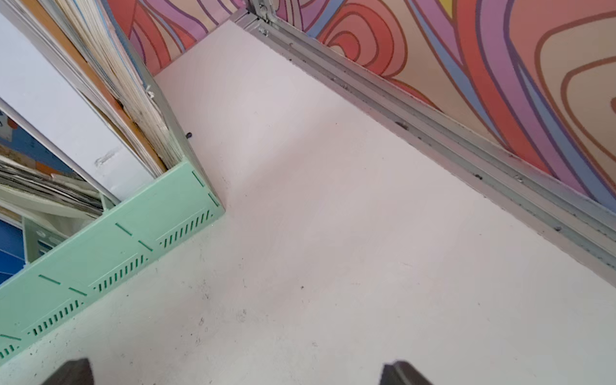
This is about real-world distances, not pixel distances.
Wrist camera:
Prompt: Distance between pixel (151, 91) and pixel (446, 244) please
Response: ~27.1 cm.

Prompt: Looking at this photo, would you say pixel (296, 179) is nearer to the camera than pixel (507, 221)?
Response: No.

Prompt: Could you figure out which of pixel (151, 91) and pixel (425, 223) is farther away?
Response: Pixel (425, 223).

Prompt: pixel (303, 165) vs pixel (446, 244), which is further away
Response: Pixel (303, 165).

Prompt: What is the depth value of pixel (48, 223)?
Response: ~28.2 cm.

